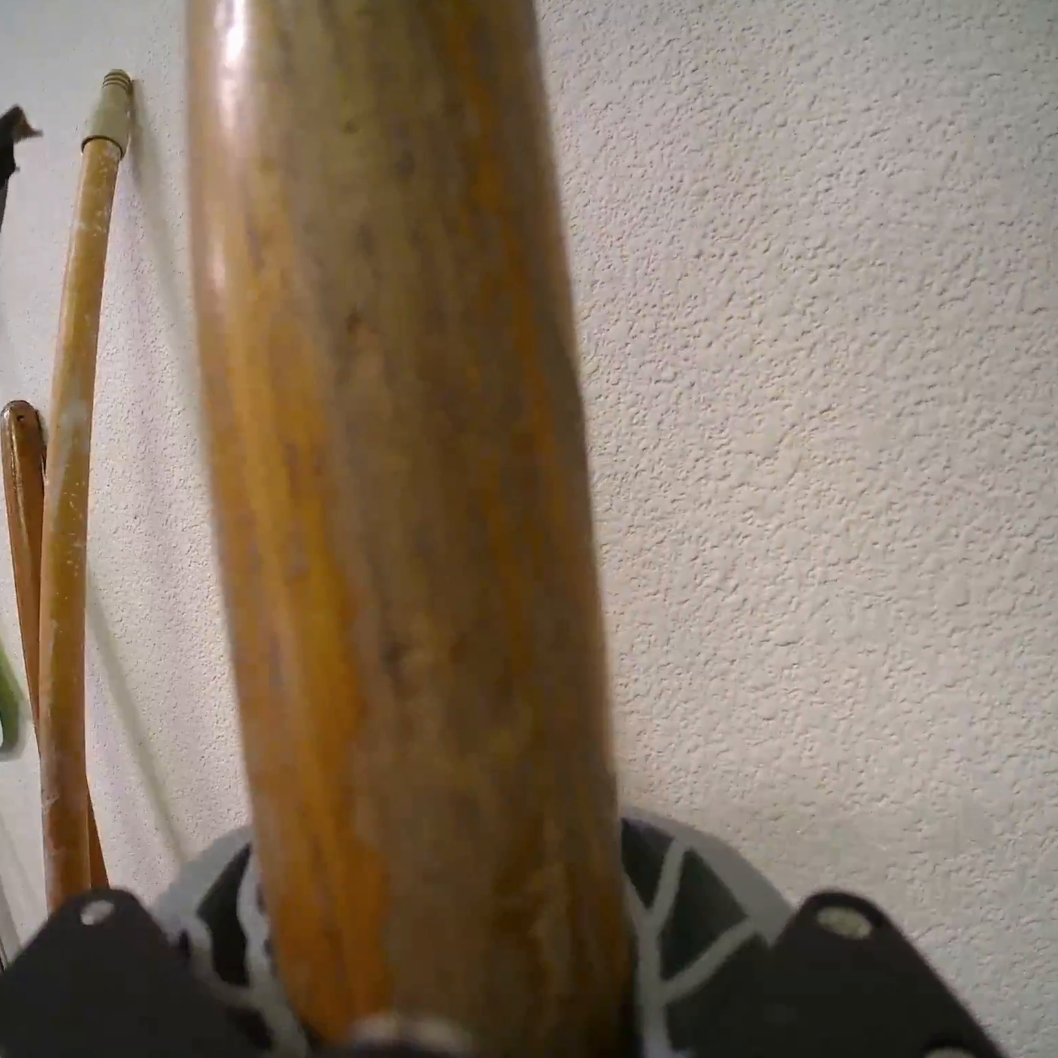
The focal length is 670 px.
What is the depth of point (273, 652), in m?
0.065
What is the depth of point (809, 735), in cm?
23.8
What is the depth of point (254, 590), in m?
0.066
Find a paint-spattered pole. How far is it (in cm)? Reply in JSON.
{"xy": [377, 233], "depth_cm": 6.0}
